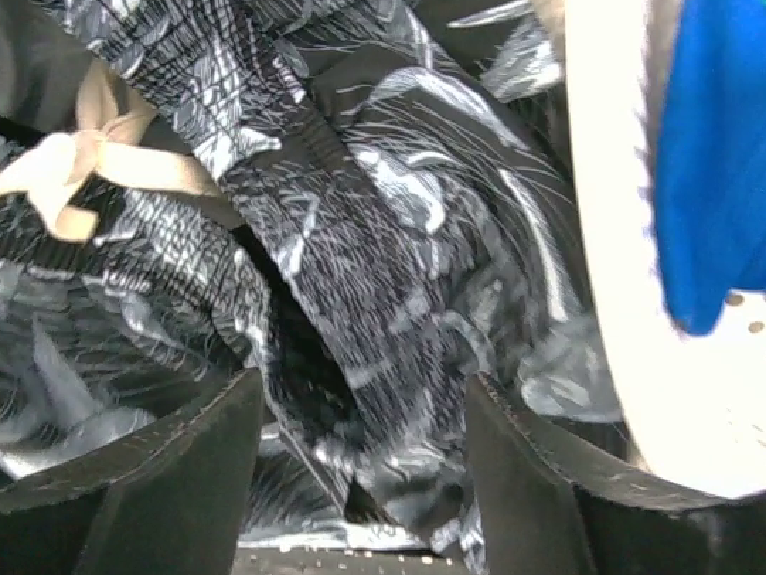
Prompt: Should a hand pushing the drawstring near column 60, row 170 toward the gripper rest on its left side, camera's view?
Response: Yes

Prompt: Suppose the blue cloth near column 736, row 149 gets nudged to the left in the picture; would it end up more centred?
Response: Yes

